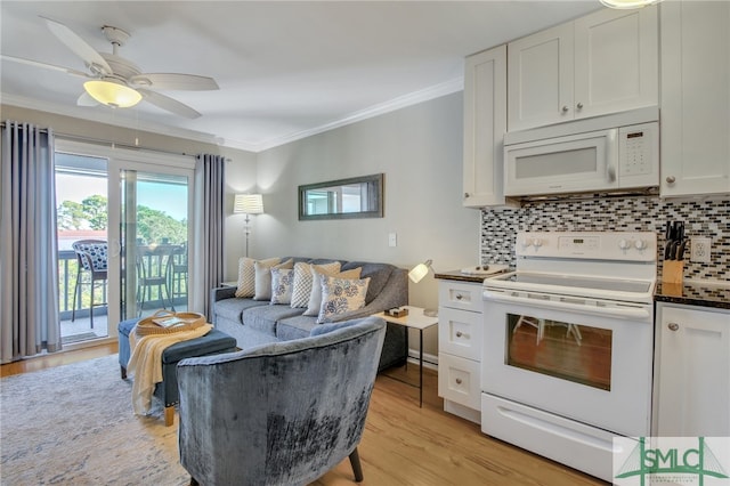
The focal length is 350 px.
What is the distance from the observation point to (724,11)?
62.1 inches

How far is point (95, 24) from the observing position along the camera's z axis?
2078 mm

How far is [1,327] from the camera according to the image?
3.11 m

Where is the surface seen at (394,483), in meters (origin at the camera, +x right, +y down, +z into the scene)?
(0.14, 1.15, 1.68)

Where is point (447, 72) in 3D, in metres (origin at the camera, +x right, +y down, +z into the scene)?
(0.64, -1.31, 2.68)

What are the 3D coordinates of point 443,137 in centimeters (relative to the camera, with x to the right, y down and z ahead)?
(65, -88, 292)

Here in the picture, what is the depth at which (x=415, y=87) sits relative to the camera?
2953mm

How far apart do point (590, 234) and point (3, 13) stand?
11.9 feet

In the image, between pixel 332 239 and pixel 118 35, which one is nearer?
pixel 118 35

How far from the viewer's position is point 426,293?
309 cm

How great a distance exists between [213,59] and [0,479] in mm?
2668

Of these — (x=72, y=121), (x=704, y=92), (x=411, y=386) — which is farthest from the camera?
(x=72, y=121)

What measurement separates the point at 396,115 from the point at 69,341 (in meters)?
4.10

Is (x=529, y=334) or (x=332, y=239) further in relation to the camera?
(x=332, y=239)

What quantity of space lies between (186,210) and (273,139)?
1.43m

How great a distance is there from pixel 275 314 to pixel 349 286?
0.73 meters

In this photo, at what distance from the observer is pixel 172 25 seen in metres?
2.09

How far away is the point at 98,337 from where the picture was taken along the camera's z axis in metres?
3.84

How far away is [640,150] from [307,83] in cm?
235

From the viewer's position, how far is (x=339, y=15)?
6.49ft

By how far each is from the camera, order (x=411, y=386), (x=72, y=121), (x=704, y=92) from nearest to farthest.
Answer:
(x=704, y=92)
(x=411, y=386)
(x=72, y=121)

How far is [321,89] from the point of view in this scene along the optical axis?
9.86 ft

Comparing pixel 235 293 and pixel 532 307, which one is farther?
pixel 235 293
